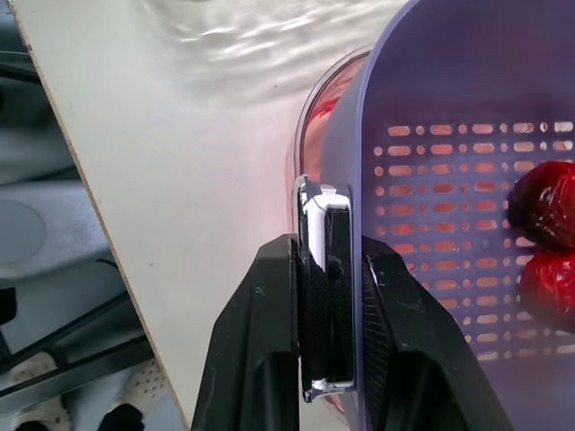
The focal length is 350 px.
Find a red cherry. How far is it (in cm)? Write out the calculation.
Pixel: (542, 197)
Edges: (541, 163), (541, 244)
Span in the image = 244 - 163 = 81 px
Actual span ≈ 3.6 cm
Depth = focal length · actual span / span in the image = 350 · 3.6 / 81 = 15.6 cm
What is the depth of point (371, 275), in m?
0.072
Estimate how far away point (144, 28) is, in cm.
18.2
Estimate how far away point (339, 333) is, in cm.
7.1
